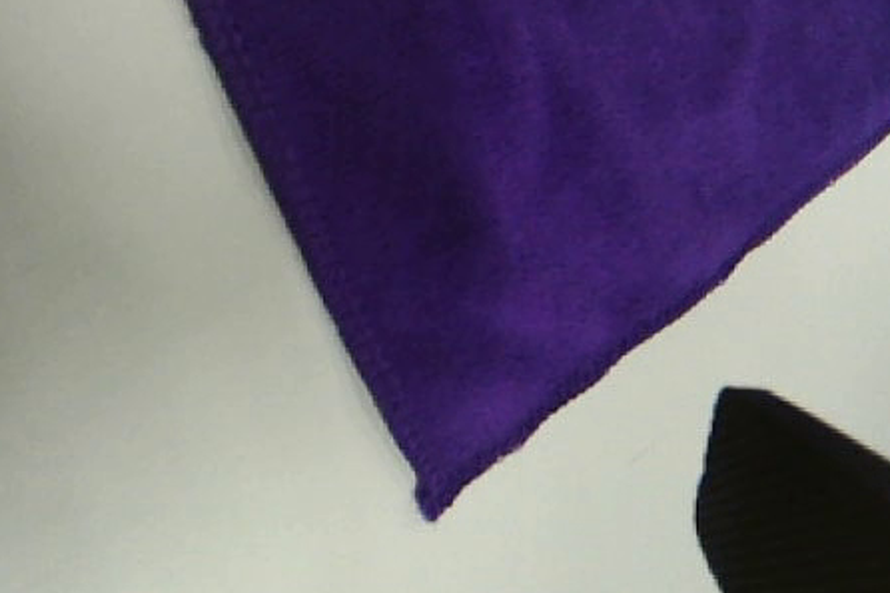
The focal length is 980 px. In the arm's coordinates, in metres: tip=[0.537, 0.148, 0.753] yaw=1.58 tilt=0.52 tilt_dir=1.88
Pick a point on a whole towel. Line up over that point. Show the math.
Whole towel: pixel (549, 32)
Spot straight below the gripper: (207, 374)
Error right in the image ≈ 0.065 m
Error up in the image ≈ 0.049 m
Image right, in the arm's axes = (cos(yaw), sin(yaw)) = (cos(1.58), sin(1.58)) = (-0.009, 1.000)
Image up, in the arm's axes = (-sin(yaw), cos(yaw)) = (-1.000, -0.009)
Move = error right * image right + error up * image up = 0.065 * (-0.009, 1.000) + 0.049 * (-1.000, -0.009) = (-0.050, 0.065) m
Goal = tip + move = (0.537, 0.148) + (-0.050, 0.065) = (0.487, 0.213) m
Length of the move = sqrt((-0.050)^2 + 0.065^2) = 0.082 m
Lined up to begin with (within 0.02 m)? 0.082 >= 0.02, so no
